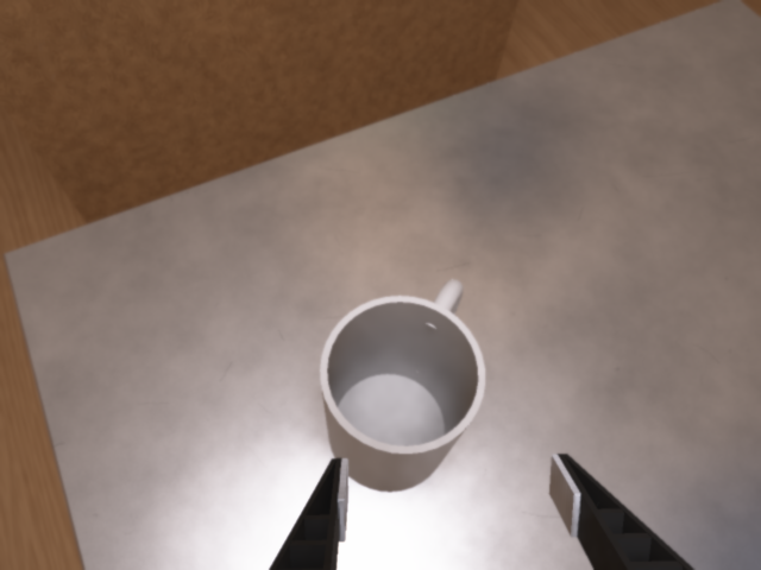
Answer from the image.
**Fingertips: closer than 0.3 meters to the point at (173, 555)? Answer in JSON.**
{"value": true}

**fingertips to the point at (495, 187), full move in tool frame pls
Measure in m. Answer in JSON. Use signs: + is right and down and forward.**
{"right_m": 0.070, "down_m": -0.062, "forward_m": 0.284}

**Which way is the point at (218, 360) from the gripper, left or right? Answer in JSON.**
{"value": "left"}

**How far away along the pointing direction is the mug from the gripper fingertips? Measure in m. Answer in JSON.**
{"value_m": 0.172}

